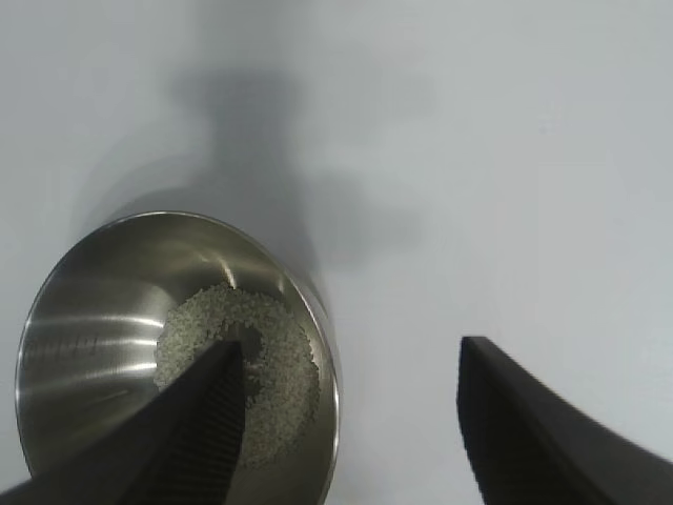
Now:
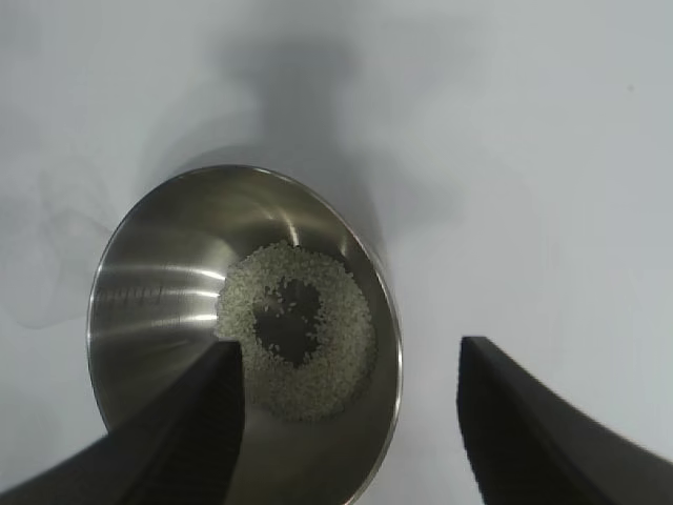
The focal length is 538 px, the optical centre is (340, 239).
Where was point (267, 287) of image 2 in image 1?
[208, 331]
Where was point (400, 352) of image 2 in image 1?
[336, 393]
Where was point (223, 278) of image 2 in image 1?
[161, 324]
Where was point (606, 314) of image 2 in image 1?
[533, 341]
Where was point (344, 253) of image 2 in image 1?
[282, 291]
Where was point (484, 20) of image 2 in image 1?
[406, 69]
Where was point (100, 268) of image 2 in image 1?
[29, 322]
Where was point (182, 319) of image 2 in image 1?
[119, 369]
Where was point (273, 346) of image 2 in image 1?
hidden
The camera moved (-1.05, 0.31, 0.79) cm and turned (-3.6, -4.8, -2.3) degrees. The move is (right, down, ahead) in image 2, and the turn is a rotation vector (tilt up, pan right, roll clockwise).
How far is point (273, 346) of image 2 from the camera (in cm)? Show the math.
Same point in image 1: hidden, so can't triangulate
Estimated depth ≈ 36.3 cm
